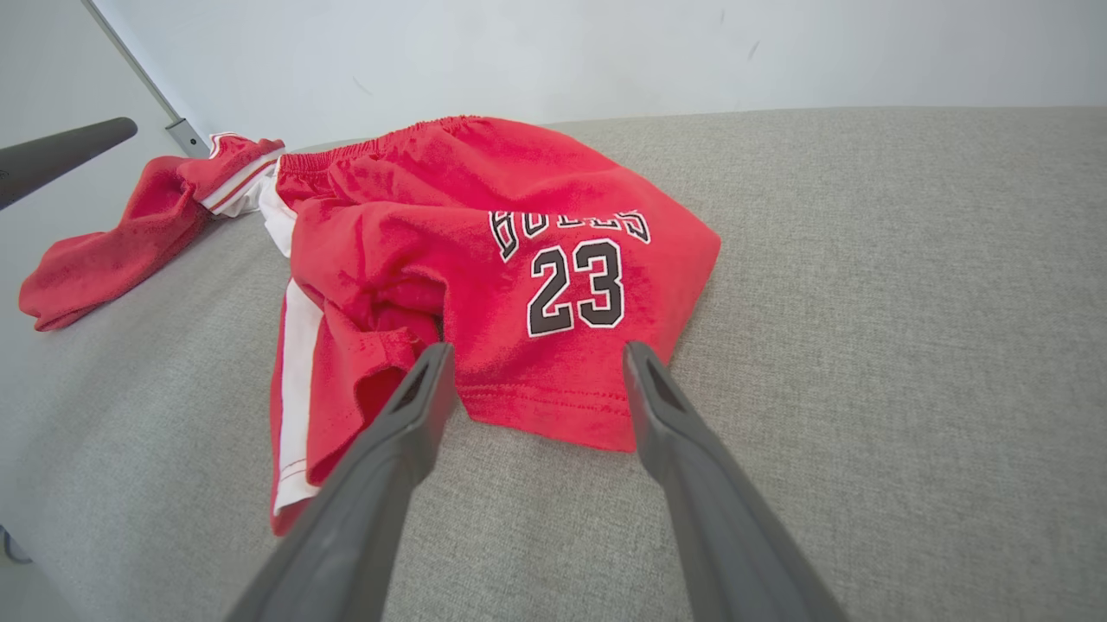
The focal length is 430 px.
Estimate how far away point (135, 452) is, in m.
0.230
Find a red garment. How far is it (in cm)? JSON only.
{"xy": [474, 225], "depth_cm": 16.7}
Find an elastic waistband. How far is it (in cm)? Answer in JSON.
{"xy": [301, 165], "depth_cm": 30.7}
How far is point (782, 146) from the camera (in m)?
0.272
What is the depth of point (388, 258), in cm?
17.9
